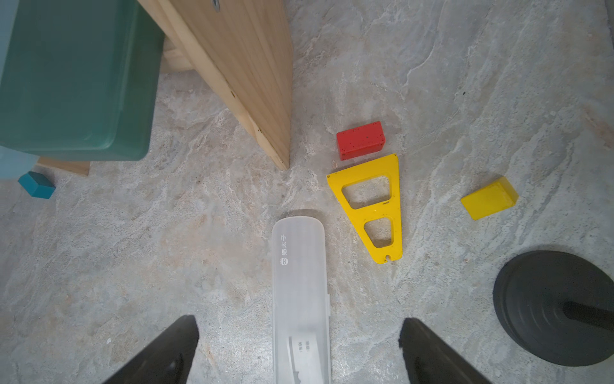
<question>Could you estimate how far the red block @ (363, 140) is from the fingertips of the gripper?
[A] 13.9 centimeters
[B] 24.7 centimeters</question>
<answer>[B]</answer>
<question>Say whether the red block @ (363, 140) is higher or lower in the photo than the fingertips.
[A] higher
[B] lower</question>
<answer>[A]</answer>
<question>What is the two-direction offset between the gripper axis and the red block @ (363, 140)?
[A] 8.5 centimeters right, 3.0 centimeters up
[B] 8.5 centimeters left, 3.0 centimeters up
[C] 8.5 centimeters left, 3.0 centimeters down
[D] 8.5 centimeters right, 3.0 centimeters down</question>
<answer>[A]</answer>
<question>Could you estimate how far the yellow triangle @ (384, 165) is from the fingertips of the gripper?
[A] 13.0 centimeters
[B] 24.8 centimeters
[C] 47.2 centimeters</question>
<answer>[B]</answer>
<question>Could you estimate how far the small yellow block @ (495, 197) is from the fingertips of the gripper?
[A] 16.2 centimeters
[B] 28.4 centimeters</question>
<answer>[B]</answer>
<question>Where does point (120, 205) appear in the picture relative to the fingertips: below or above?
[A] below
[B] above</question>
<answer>[B]</answer>
